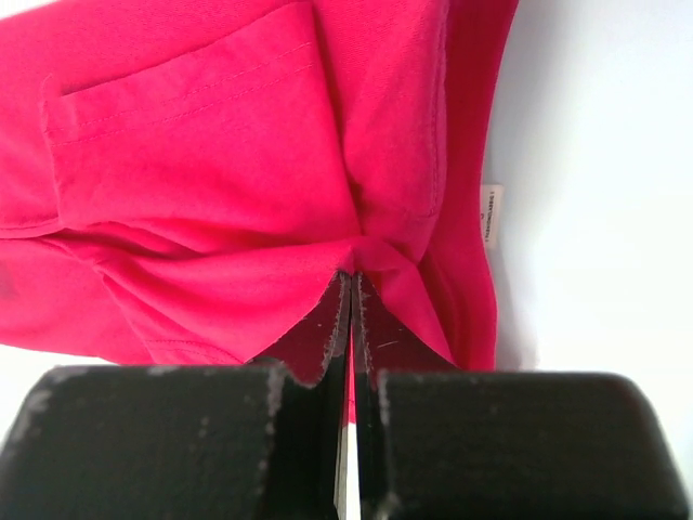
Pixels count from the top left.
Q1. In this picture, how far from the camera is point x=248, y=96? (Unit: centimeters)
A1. 15.7 cm

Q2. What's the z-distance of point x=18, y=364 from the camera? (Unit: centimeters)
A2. 35.2 cm

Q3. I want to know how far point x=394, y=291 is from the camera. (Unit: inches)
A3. 6.5 in

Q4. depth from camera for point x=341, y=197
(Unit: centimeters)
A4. 15.7 cm

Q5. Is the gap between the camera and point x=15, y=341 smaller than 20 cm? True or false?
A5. false

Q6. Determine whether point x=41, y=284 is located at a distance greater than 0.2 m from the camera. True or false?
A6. true

